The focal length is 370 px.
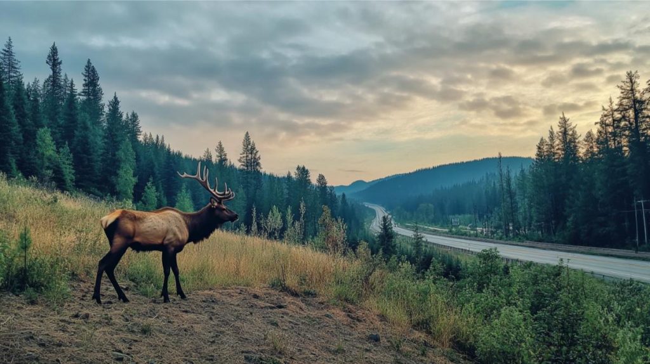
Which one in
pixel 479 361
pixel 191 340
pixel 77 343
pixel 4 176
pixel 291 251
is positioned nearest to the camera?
pixel 77 343

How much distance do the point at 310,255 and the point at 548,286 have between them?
21.4 ft

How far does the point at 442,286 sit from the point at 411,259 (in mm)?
17764

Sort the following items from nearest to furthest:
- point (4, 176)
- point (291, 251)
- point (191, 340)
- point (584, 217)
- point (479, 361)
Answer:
point (191, 340) → point (479, 361) → point (291, 251) → point (4, 176) → point (584, 217)

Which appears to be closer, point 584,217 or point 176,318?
point 176,318

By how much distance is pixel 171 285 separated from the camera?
7359mm

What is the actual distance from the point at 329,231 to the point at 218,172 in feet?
229

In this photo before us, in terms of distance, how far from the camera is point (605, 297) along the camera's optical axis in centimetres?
1207

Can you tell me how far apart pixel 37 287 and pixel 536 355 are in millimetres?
7858

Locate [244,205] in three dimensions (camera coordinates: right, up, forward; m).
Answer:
(-14.43, -4.28, 66.38)

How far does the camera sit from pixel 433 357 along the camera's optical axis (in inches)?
241

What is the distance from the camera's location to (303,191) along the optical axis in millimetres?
71062

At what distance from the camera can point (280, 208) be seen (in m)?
65.6

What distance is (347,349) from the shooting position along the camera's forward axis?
220 inches

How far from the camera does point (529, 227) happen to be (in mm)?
64312

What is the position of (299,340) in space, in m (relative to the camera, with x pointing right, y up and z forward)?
(-0.38, -2.37, 5.53)

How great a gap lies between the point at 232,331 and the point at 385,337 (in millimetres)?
2790

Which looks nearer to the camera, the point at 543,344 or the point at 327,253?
the point at 543,344

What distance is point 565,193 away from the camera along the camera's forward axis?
4997 cm

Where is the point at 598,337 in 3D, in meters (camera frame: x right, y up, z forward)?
(5.11, -2.92, 6.91)

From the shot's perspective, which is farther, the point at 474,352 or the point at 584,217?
the point at 584,217

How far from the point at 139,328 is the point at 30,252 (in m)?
2.61

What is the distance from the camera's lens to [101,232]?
27.8ft
